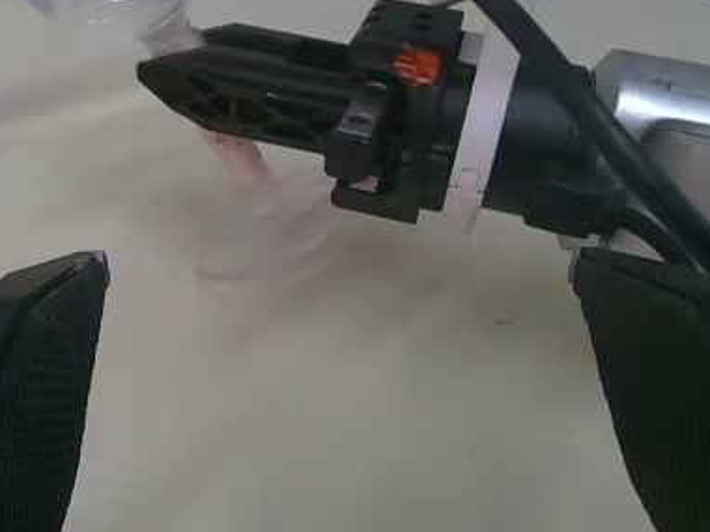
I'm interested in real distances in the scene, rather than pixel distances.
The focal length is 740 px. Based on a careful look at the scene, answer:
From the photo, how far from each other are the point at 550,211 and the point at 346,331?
0.091 metres

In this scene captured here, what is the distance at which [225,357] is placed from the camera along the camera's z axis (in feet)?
0.800

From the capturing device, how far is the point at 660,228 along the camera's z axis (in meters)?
0.192

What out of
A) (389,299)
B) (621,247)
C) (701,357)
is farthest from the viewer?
(389,299)

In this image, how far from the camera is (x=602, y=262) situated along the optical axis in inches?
4.01

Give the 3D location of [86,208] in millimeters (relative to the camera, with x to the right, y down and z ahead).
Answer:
(-105, -23, 282)

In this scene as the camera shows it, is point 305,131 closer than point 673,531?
No

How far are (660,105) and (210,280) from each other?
157 mm

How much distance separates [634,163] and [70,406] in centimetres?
13.5

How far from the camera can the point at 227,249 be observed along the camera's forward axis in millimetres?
281

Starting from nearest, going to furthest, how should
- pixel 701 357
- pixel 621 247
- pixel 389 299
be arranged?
pixel 701 357 → pixel 621 247 → pixel 389 299

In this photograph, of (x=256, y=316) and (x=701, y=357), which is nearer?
(x=701, y=357)

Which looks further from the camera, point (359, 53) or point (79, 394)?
point (359, 53)

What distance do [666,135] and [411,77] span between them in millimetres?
65

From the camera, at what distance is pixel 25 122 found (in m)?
0.317

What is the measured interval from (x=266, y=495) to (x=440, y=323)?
0.096 meters

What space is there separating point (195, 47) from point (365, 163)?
0.229 feet

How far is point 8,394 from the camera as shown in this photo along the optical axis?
67mm

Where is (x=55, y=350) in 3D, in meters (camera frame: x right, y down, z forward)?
(-0.033, 0.009, 0.079)

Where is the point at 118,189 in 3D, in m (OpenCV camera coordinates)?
(-0.097, -0.031, 0.294)

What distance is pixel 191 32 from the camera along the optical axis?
21.8cm

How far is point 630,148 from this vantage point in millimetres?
172

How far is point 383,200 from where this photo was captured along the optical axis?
222mm
